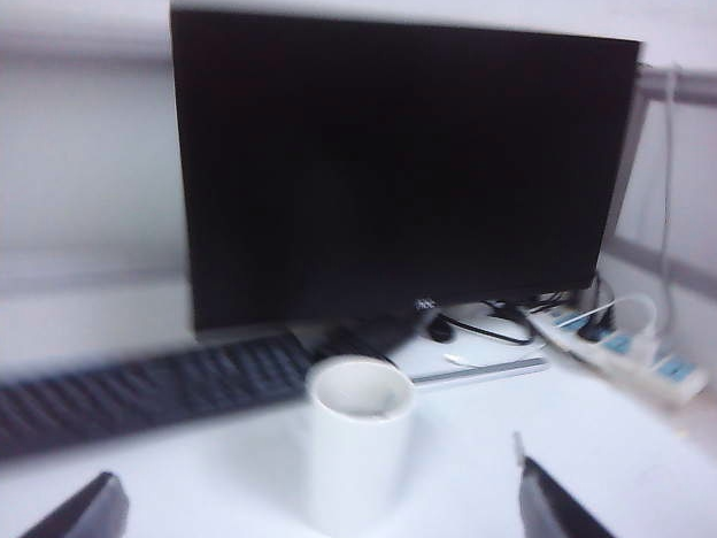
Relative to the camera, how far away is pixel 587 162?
0.64 meters

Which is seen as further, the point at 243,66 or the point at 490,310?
the point at 490,310

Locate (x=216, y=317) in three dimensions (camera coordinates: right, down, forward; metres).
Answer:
(-0.146, 0.050, 0.541)

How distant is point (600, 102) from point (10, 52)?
2.102 feet

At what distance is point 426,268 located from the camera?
61.1 cm

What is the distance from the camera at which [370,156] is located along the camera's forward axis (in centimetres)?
53.1

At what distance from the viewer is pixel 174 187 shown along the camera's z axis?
649 millimetres

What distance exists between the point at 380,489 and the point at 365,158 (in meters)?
0.31

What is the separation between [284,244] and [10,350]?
0.39m

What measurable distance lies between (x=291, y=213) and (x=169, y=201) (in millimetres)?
213

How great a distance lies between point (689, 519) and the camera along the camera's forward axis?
474 mm

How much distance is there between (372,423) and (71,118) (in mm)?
476

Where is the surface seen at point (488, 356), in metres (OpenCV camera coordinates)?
(0.178, 0.120, 0.708)

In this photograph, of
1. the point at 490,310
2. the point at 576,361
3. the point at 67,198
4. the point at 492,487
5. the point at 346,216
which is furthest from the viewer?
the point at 490,310

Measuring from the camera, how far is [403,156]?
54.4 cm

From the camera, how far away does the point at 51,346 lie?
662 mm

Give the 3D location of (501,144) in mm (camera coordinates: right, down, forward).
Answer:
(160, -139, 582)

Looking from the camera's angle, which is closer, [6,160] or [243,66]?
[243,66]

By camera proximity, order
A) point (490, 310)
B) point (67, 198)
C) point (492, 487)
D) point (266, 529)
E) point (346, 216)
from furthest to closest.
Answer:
point (490, 310) → point (67, 198) → point (346, 216) → point (492, 487) → point (266, 529)

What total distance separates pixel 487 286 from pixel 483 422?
0.17 meters

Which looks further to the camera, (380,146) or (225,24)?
(380,146)

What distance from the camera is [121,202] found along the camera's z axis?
63.3 cm

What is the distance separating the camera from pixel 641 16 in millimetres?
789
